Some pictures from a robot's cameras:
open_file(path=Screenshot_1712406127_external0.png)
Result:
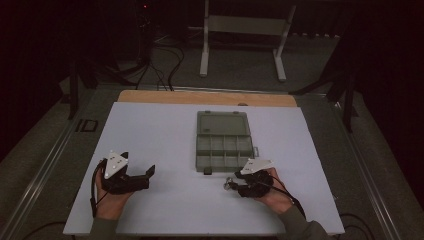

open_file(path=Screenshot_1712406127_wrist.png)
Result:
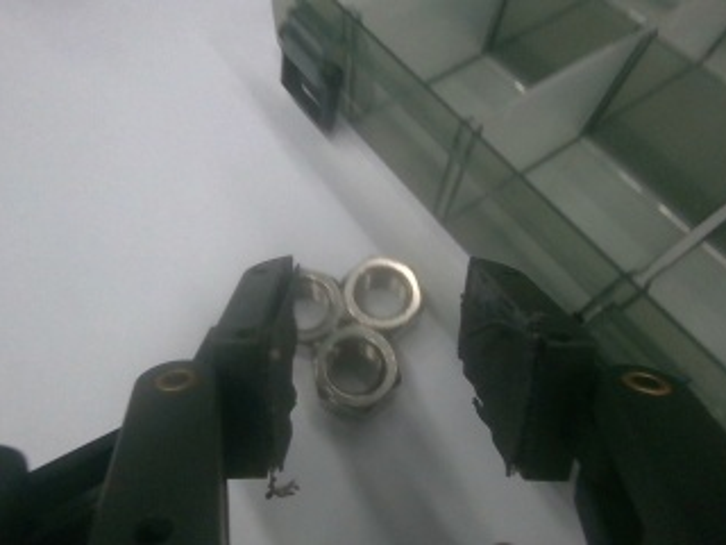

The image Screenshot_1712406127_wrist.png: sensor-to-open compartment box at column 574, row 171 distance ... 0.16 metres.
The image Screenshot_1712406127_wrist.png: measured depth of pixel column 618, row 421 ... 0.06 metres.
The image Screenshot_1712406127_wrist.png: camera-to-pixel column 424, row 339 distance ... 0.14 metres.
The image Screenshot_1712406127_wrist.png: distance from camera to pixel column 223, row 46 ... 0.18 metres.
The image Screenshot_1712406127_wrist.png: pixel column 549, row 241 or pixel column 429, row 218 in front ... Pixel column 549, row 241.
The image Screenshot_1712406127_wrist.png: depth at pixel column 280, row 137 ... 0.17 metres.
